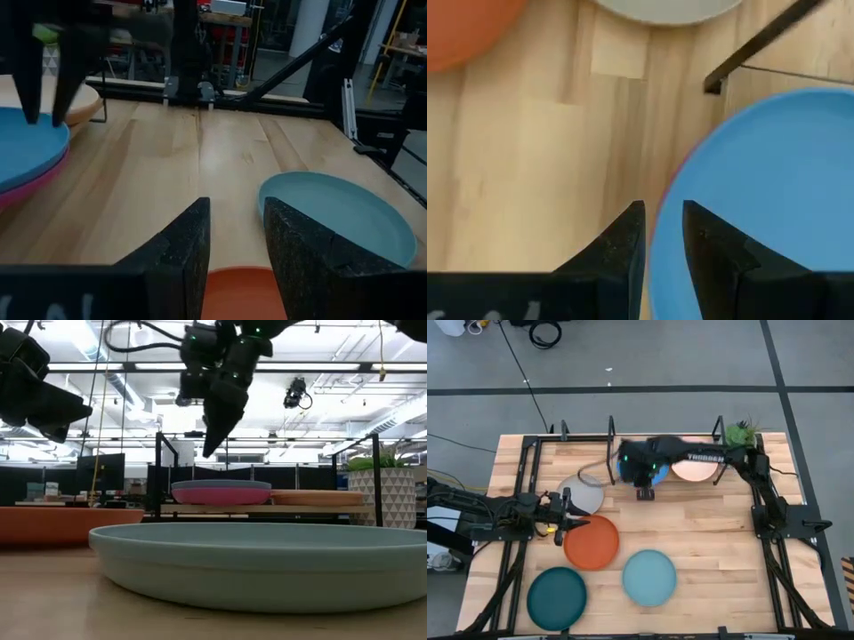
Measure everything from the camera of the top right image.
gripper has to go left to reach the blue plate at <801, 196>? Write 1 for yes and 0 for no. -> 0
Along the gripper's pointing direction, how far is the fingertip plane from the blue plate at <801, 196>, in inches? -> That'd be 2.9 inches.
